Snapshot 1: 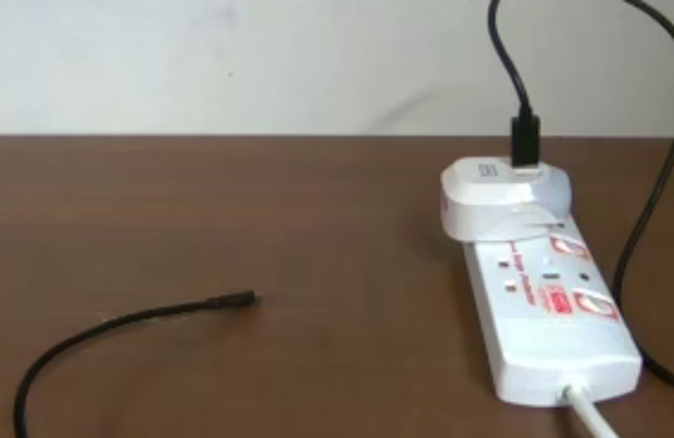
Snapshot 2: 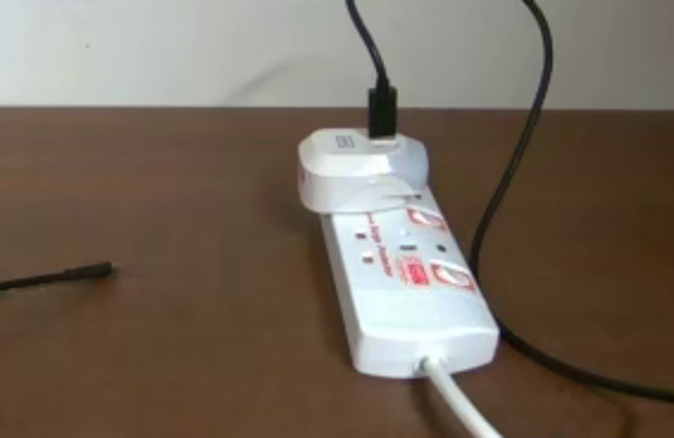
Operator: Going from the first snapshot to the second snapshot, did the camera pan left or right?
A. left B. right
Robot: B
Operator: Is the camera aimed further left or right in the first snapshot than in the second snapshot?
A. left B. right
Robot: A
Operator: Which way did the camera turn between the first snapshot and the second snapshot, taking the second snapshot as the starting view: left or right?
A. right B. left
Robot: B
